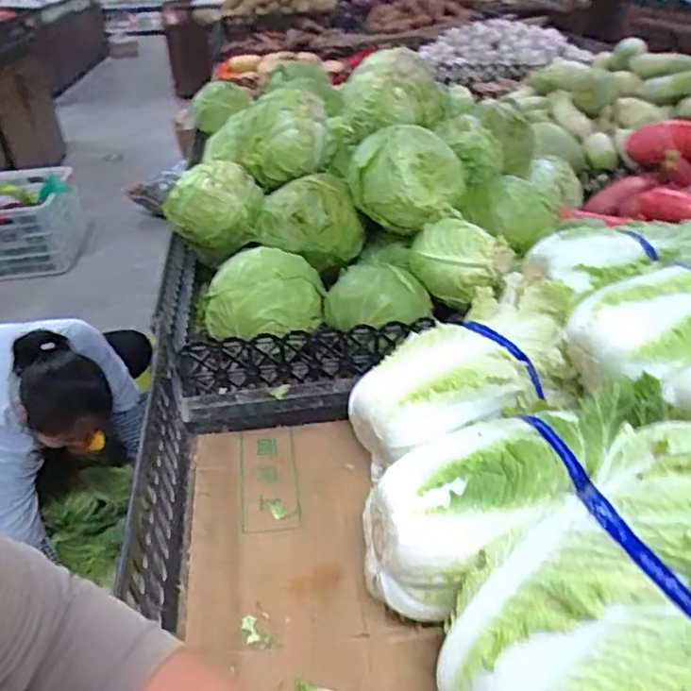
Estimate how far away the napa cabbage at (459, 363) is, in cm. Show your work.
Opposite edges: (348, 409), (562, 333)
True size ~ 26.6 cm
Size in pixels = sqrt((562 - 348)**2 + (409 - 333)**2) = 227 px
Focal length ~ 610 px
Distance from the camera = focal length * true size / size in pixels = 610 * 26.6 / 227 = 71.5 cm
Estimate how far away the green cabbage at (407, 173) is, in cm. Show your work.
Opposite edges: (347, 179), (467, 179)
True size ~ 18.2 cm
Size in pixels = 467 - 347 = 120 px
Distance from the camera = focal length * true size / size in pixels = 610 * 18.2 / 120 = 92.5 cm
